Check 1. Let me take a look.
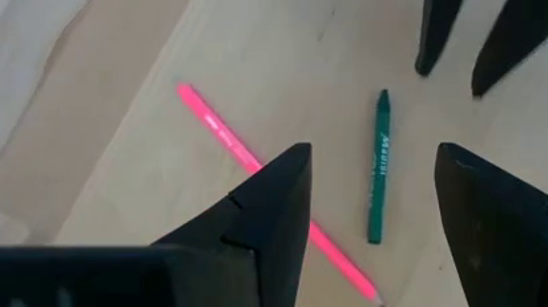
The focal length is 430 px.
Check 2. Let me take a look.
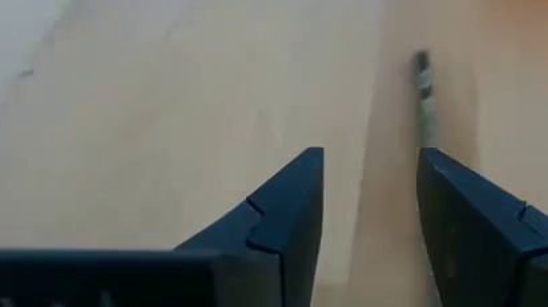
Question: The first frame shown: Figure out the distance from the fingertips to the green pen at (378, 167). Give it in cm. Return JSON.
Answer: {"value_cm": 14.1}

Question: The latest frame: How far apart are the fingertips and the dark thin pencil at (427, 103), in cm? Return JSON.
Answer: {"value_cm": 8.3}

